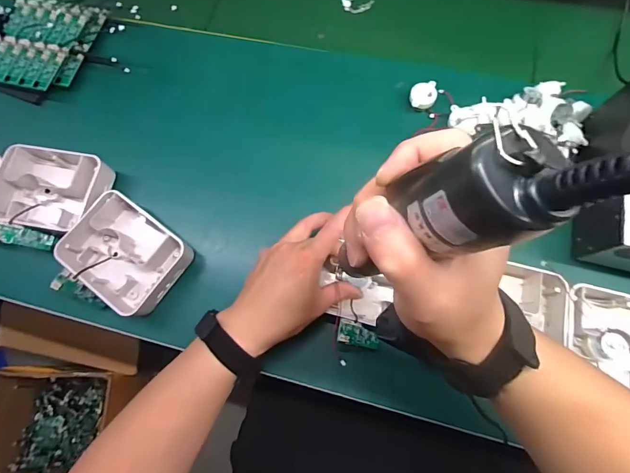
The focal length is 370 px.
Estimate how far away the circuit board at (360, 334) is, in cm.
38.6
